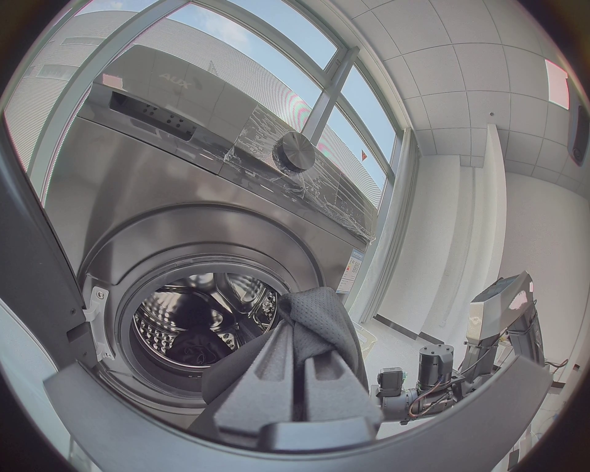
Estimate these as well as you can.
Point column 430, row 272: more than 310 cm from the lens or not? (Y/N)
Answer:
N
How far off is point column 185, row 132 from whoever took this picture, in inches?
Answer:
roughly 5 in
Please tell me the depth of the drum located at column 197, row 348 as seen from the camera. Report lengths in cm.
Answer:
roughly 32 cm
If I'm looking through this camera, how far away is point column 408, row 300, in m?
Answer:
roughly 1.85 m
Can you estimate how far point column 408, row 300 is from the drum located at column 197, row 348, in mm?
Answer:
roughly 2478 mm
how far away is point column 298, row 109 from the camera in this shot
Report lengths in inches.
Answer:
roughly 41 in
